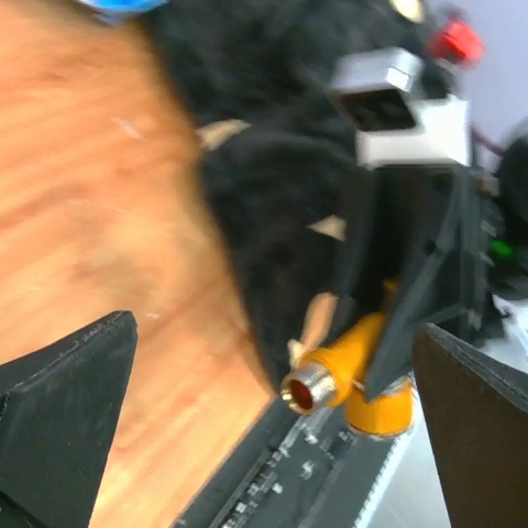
> am I lined up on the silver threaded fitting at pixel (309, 389) to within 4 centimetres
Reply YES or NO.
NO
